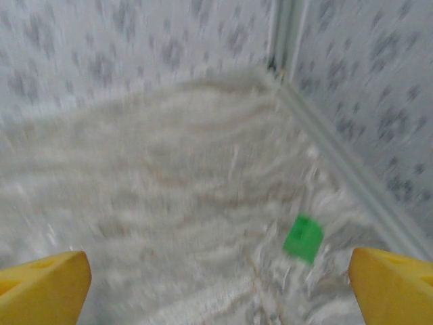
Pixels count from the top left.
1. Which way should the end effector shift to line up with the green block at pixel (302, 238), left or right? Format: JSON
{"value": "right"}
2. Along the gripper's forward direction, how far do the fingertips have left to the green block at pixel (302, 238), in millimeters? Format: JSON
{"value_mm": 125}
